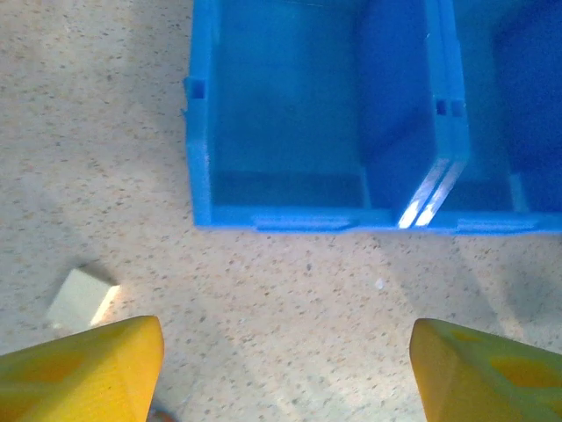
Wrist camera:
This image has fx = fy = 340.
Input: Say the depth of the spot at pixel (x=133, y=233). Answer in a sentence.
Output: The spot at pixel (x=133, y=233) has a depth from the camera of 270 mm.
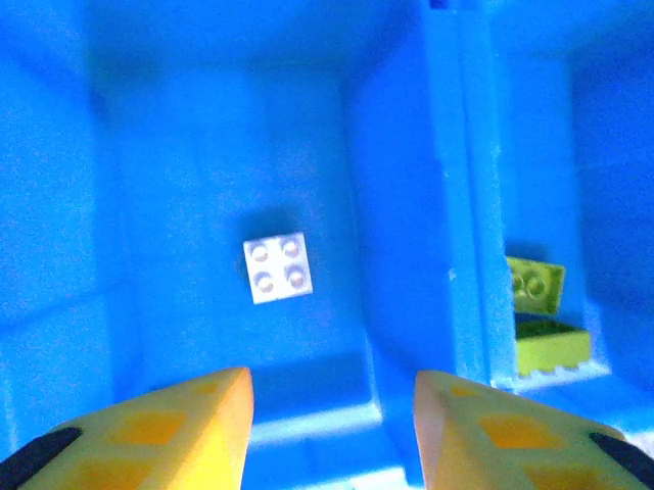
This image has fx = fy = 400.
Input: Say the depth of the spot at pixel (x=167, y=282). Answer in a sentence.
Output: The spot at pixel (x=167, y=282) has a depth from the camera of 216 mm.
